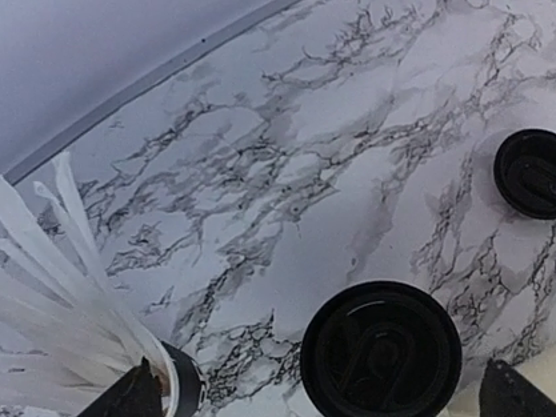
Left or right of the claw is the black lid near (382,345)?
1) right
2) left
1) right
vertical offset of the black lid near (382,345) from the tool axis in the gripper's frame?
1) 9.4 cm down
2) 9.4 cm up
1) 9.4 cm down
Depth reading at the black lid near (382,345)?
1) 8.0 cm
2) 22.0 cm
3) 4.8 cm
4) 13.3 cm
2) 22.0 cm
